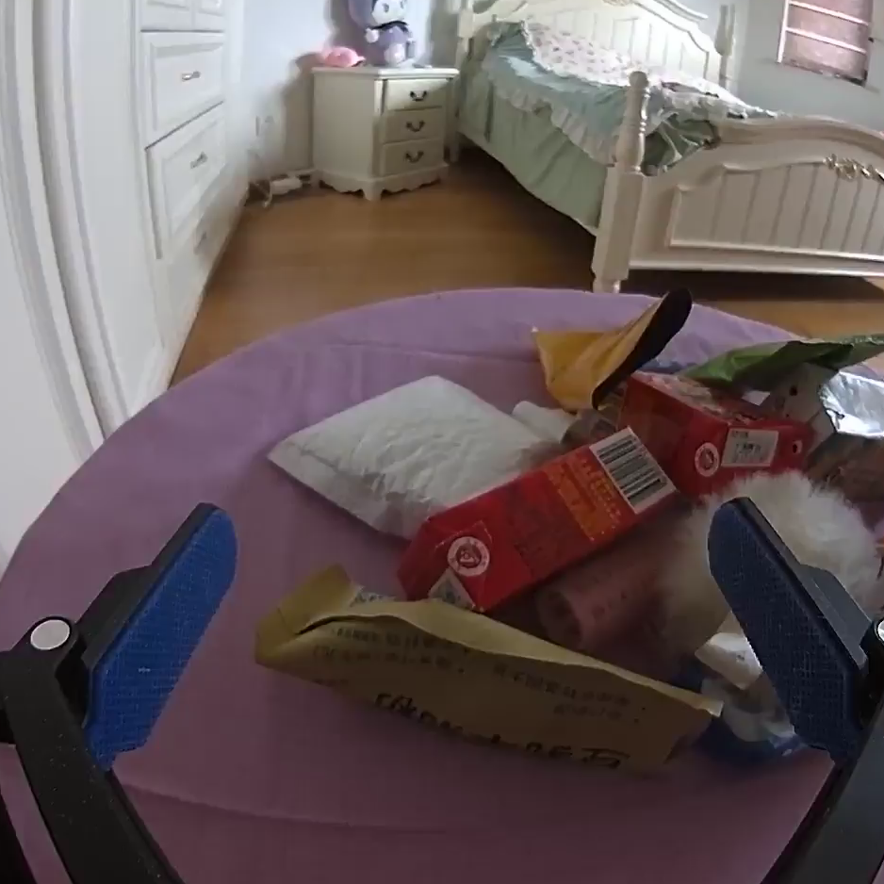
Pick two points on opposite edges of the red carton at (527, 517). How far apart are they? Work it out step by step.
True span ≈ 3.5 cm
Edges: (508, 481), (556, 571)
Span in pixels = √((556 - 508)² + (571 - 481)²) = 102 px
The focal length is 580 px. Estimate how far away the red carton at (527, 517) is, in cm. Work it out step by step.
Distance = focal length · true span / span in pixels = 580 · 3.5 / 102 = 19.9 cm
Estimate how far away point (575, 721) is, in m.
0.141
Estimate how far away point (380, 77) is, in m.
2.348
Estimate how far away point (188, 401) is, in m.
0.309
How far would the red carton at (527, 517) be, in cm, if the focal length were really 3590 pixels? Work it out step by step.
Distance = focal length · true span / span in pixels = 3590 · 3.5 / 102 = 123.2 cm
